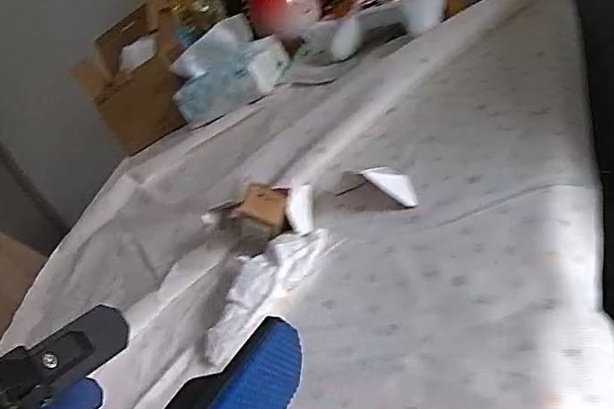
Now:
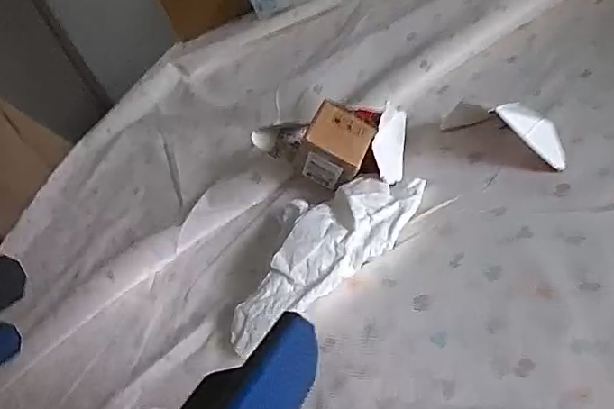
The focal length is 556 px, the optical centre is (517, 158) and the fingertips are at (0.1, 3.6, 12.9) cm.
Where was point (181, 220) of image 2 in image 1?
[157, 287]
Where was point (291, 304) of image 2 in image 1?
[244, 322]
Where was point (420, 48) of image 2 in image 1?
[316, 138]
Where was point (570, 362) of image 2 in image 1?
[419, 321]
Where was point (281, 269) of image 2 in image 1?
[235, 299]
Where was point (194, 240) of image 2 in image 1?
[170, 299]
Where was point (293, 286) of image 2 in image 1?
[244, 309]
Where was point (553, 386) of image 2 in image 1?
[409, 336]
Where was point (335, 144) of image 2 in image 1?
[262, 211]
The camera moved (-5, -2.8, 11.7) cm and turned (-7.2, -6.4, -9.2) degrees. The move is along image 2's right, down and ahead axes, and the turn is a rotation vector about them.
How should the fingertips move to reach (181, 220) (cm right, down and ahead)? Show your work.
Match in image 1: (157, 287)
Lens distortion: too large to triangulate
Depth by eye ≈ 29.7 cm
Right of the camera ≈ -20.8 cm
Down from the camera ≈ 3.8 cm
From the fingertips = (right, down, depth) - fingertips = (-20.8, 3.8, 29.7) - (0.1, 3.6, 12.9) = (-20.9, 0.2, 16.8) cm
Is that point where the fingertips would close? no
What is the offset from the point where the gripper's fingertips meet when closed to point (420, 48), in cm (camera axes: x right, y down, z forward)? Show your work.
Match in image 1: (316, 138)
Lens distortion: too large to triangulate
Depth by eye ≈ 35.0 cm
Right of the camera ≈ -6.2 cm
Down from the camera ≈ -7.1 cm
From the fingertips = (right, down, depth) - fingertips = (-6.2, -7.1, 35.0) - (0.1, 3.6, 12.9) = (-6.3, -10.7, 22.1) cm
Is that point where the fingertips would close? no
